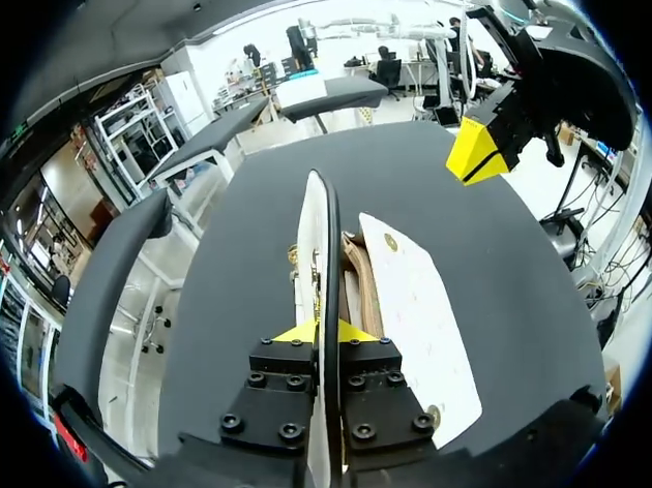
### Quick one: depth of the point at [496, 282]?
It's 23.1cm away.

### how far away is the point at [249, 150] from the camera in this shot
Somewhere near 335.4cm.

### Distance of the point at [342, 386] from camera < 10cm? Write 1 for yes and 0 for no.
1

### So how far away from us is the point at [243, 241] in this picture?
About 41.0cm.

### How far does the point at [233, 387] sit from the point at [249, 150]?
Estimated: 379.3cm.

